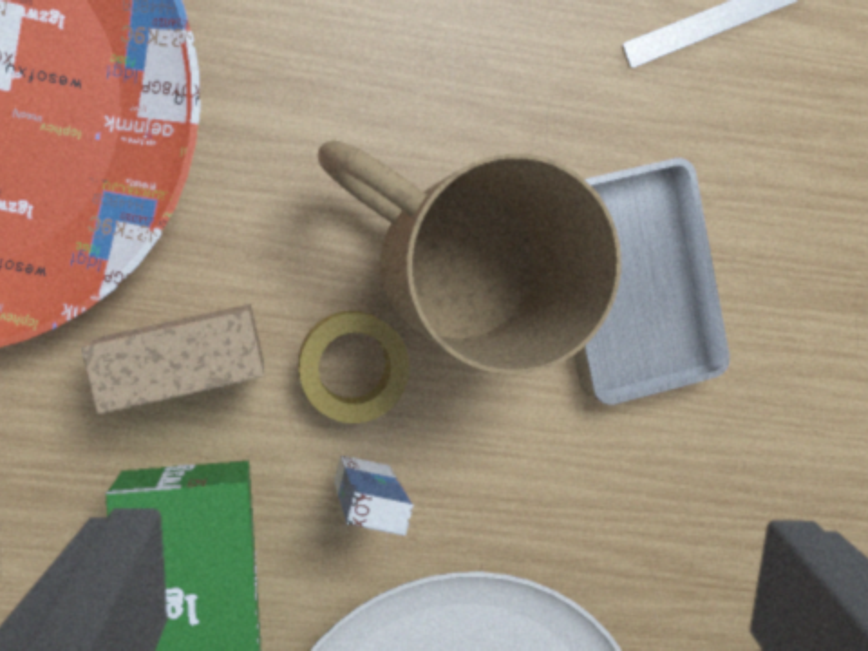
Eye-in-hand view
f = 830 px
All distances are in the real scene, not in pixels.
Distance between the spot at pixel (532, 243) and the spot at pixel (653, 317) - 0.071 m
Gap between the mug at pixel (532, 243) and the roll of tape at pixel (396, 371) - 0.007 m
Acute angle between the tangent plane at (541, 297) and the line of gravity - 2°
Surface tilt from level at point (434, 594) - 21°
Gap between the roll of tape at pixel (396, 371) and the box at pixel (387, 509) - 0.019 m
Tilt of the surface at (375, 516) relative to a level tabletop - 0°
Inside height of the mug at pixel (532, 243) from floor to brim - 0.087 m
